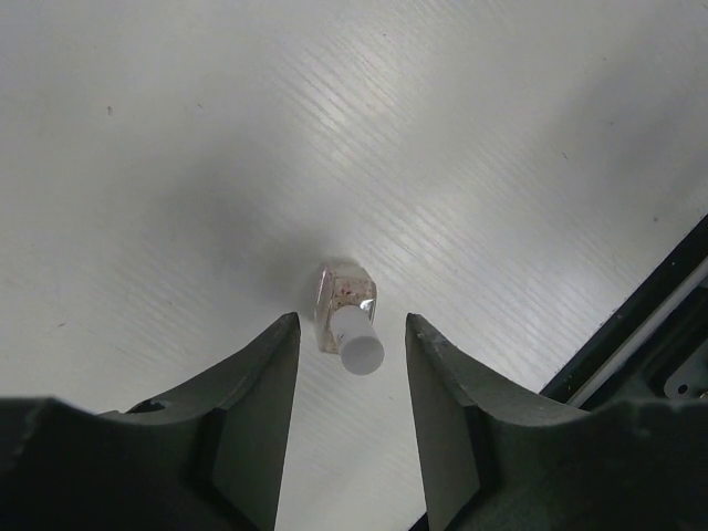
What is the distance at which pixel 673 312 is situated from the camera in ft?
0.838

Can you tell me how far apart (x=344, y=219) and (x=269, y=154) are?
45 mm

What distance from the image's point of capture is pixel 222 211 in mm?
195

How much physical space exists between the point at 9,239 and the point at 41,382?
0.226 feet

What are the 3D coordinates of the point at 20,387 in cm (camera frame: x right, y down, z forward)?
(-15.9, 5.5, 20.3)

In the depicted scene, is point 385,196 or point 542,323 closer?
point 385,196

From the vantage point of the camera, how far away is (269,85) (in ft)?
0.603

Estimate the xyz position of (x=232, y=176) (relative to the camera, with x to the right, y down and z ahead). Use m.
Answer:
(-0.055, -0.042, 0.192)

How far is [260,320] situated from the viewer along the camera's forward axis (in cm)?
21.2

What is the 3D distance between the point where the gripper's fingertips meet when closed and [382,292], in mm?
71

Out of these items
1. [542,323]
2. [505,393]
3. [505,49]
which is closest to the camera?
[505,393]

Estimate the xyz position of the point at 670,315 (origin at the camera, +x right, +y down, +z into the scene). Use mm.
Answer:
(187, 26, 256)

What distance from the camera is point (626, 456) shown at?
3.3cm

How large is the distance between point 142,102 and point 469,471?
18.4cm

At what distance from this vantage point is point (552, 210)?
0.728 ft

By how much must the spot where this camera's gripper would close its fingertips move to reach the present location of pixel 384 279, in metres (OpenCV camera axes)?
(0.016, -0.014, 0.068)

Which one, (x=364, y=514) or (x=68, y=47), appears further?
(x=364, y=514)

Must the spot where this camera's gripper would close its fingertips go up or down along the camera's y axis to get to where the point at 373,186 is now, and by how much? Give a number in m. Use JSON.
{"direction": "up", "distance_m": 0.057}

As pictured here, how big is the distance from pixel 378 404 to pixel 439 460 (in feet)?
0.497

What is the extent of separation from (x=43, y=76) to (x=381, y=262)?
16.0 centimetres

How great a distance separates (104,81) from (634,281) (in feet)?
0.919

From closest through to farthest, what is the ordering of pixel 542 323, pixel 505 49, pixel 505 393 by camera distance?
pixel 505 393
pixel 505 49
pixel 542 323

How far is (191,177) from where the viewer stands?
18.9 centimetres

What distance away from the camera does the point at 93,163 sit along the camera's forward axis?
0.181 m

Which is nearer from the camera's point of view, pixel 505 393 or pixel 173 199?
pixel 505 393

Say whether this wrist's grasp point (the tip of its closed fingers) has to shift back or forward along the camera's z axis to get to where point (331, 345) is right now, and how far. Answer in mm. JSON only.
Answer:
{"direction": "forward", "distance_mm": 38}

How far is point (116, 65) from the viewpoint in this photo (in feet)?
0.566
